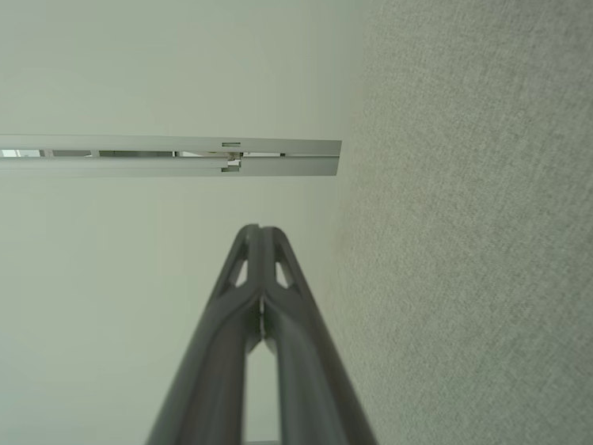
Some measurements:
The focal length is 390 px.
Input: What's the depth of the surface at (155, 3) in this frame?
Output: The camera is 38.8 cm from the surface at (155, 3).
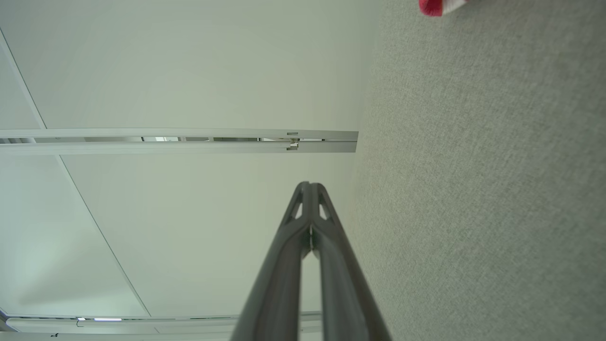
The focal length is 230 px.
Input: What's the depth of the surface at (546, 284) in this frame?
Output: The camera is 11.4 cm from the surface at (546, 284).
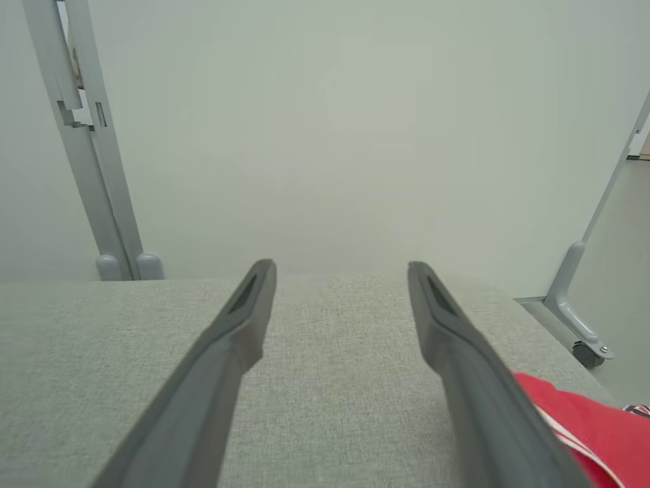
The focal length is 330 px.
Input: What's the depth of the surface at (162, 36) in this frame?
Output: The camera is 46.6 cm from the surface at (162, 36).
